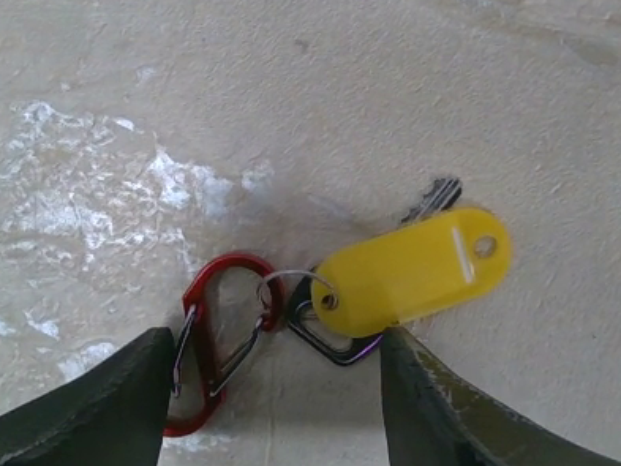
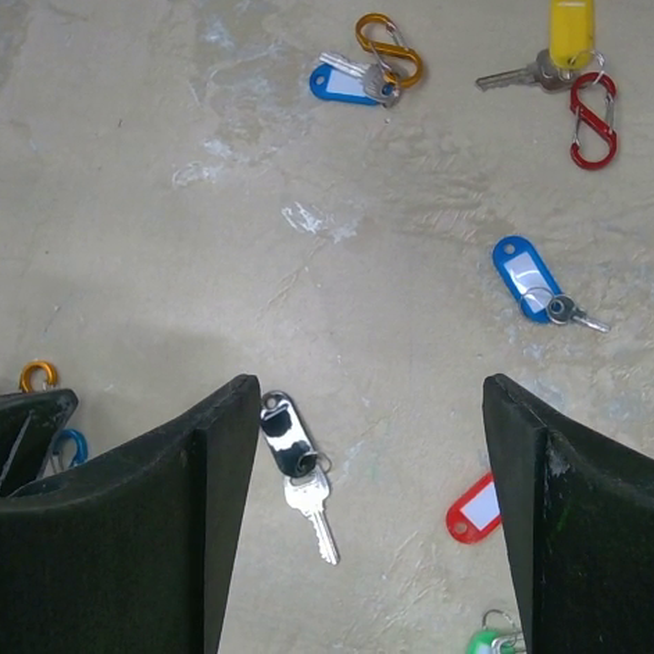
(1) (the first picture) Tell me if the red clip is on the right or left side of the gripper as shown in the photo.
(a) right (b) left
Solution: b
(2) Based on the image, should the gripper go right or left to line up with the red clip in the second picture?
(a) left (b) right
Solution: b
